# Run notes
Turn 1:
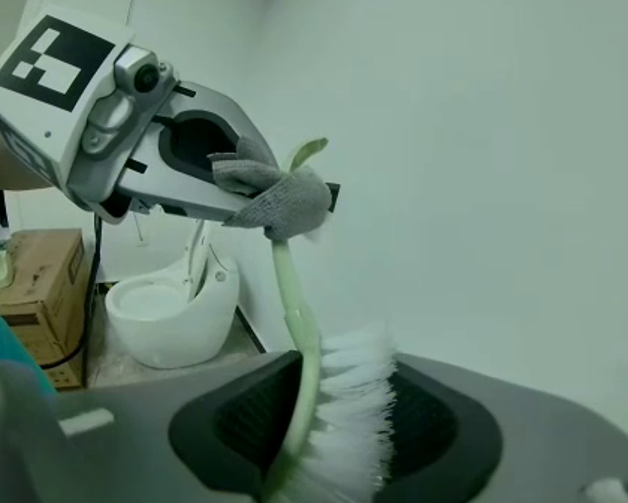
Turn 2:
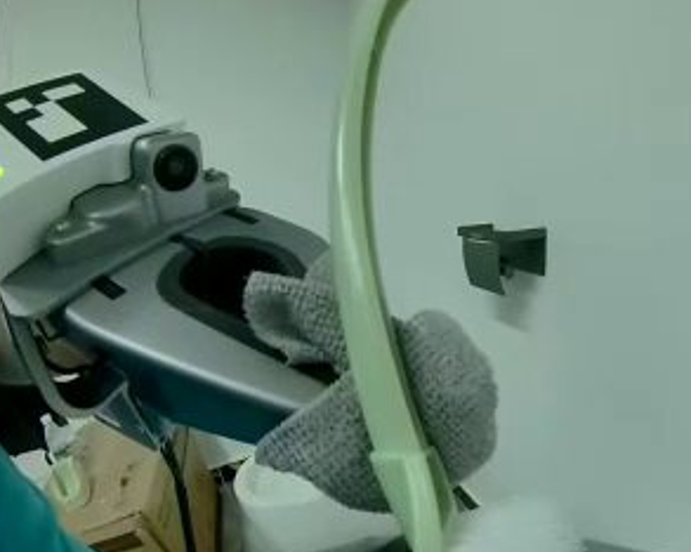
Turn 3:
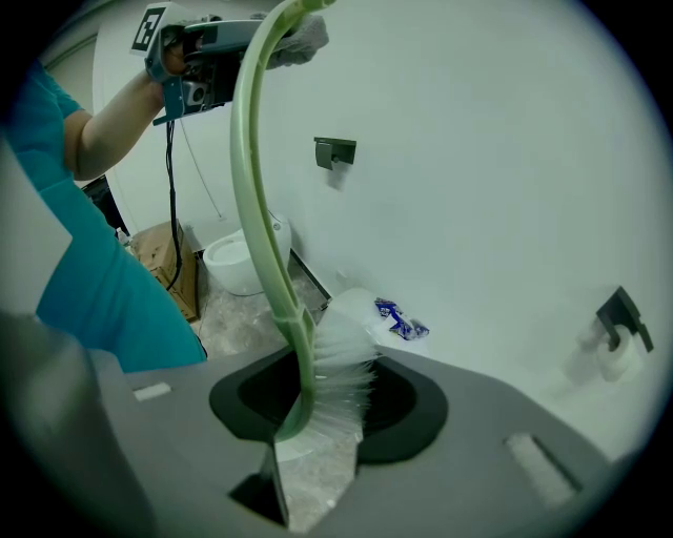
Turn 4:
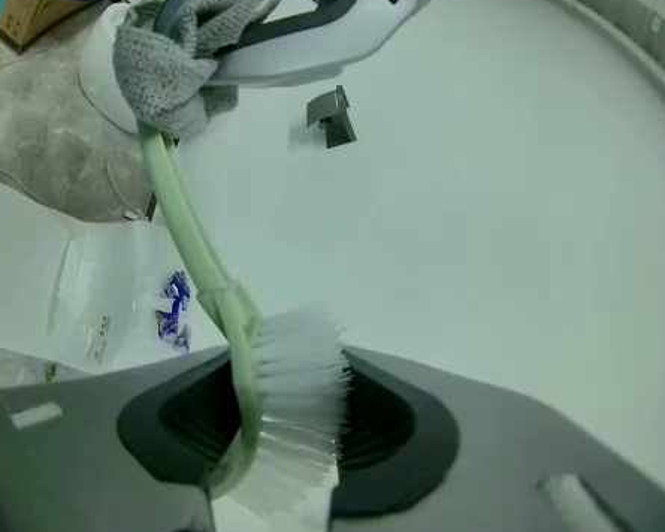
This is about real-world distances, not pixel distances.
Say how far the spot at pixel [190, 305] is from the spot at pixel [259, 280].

20.2 centimetres.

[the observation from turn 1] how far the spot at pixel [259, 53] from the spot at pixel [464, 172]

146.7 centimetres.

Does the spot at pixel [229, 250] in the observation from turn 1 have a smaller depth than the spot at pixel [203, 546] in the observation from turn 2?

No.

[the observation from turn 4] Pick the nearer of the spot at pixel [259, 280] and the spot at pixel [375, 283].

The spot at pixel [375, 283].

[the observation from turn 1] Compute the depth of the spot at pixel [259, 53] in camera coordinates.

113.5 centimetres.

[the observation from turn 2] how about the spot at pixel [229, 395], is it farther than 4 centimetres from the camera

Yes.

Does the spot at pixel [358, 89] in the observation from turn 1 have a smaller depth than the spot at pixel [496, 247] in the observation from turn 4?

No.

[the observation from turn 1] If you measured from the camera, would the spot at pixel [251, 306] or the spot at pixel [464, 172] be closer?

The spot at pixel [464, 172].

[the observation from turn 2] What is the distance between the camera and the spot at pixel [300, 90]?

163.8 centimetres.

